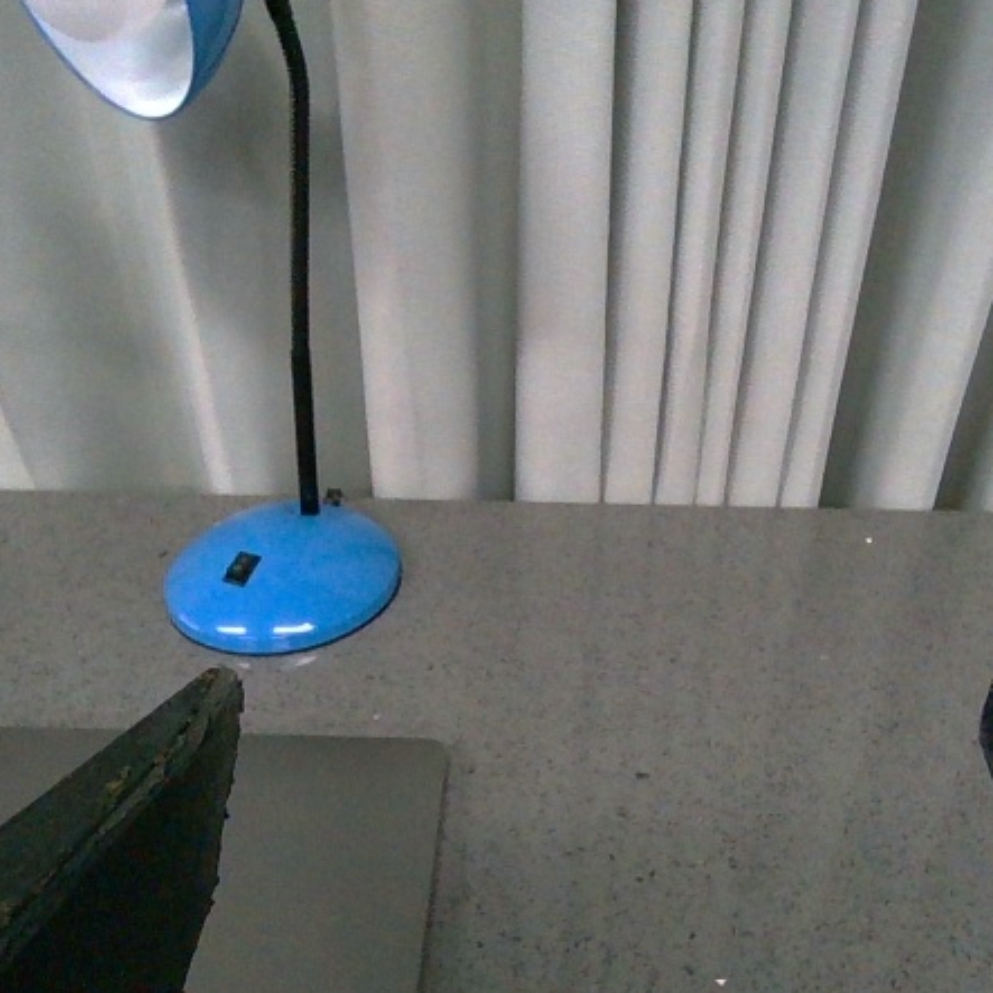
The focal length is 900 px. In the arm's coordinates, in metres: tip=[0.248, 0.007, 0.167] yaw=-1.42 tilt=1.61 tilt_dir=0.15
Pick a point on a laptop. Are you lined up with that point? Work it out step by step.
Laptop: pixel (332, 855)
Where the gripper would land, going straight down: below the image
Error right in the image: about -0.092 m
Error up in the image: about 0.180 m
Image right, in the arm's axes = (cos(yaw), sin(yaw)) = (cos(-1.42), sin(-1.42)) = (0.150, -0.989)
Image up, in the arm's axes = (-sin(yaw), cos(yaw)) = (0.989, 0.150)
Move = error right * image right + error up * image up = -0.092 * (0.150, -0.989) + 0.180 * (0.989, 0.150) = (0.164, 0.118) m
Goal = tip + move = (0.248, 0.007) + (0.164, 0.118) = (0.412, 0.125) m
Length of the move = sqrt(0.164^2 + 0.118^2) = 0.202 m
Lined up (within 0.02 m)? 0.202 >= 0.02, so no
